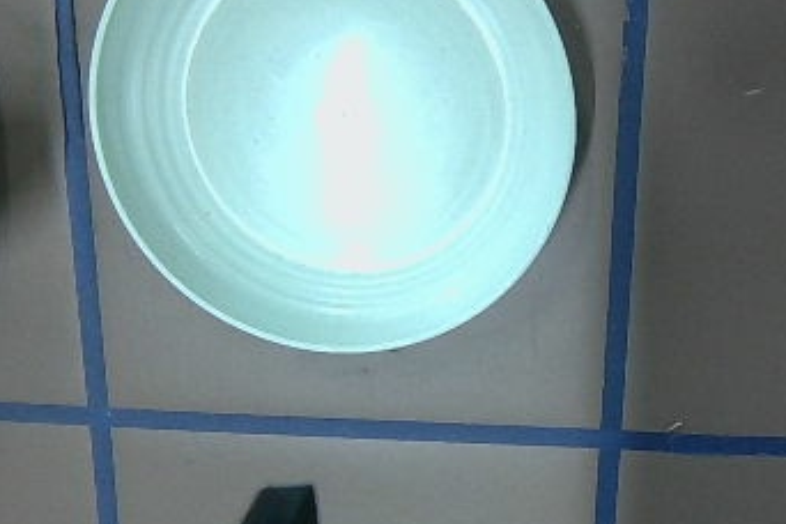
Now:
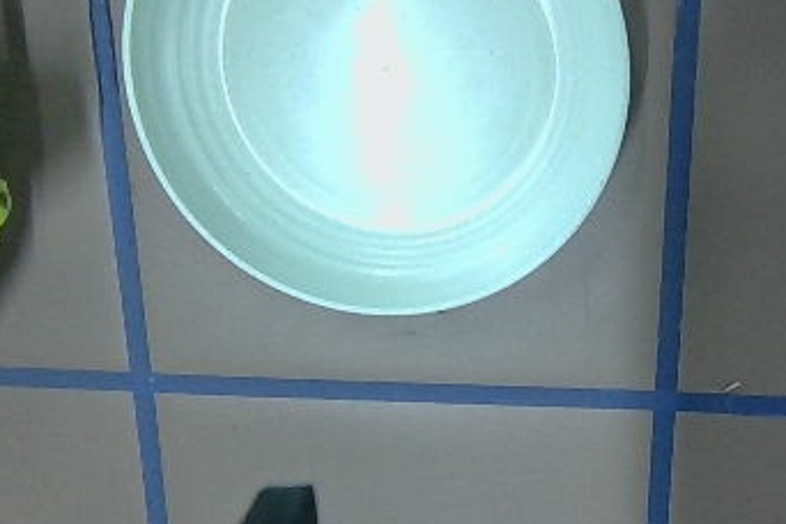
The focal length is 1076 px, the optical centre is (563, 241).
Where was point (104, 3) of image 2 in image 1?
[72, 47]
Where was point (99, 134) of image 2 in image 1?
[64, 173]
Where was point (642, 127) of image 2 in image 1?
[589, 175]
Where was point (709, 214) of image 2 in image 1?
[652, 259]
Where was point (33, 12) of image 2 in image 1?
[2, 55]
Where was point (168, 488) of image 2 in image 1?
[122, 521]
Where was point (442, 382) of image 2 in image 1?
[394, 419]
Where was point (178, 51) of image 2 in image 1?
[142, 95]
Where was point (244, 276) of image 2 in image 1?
[202, 313]
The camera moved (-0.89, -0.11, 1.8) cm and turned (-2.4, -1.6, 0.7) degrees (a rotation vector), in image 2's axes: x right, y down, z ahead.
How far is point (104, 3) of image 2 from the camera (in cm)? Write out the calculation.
Same point in image 1: (72, 47)
Lens distortion: small
With the camera's turn undone = (72, 47) rotated by (2.4, 1.6, -0.7) degrees = (101, 9)
Parallax in y = 9 − 3 = 6 px, too small to triangulate
Estimated depth ≈ 43.4 cm
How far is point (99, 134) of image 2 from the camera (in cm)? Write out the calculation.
Same point in image 1: (64, 173)
Lens distortion: small
With the camera's turn undone = (64, 173) rotated by (2.4, 1.6, -0.7) degrees = (97, 135)
Parallax in x = 97 − 99 = -2 px, too small to triangulate
Estimated depth ≈ 45.2 cm
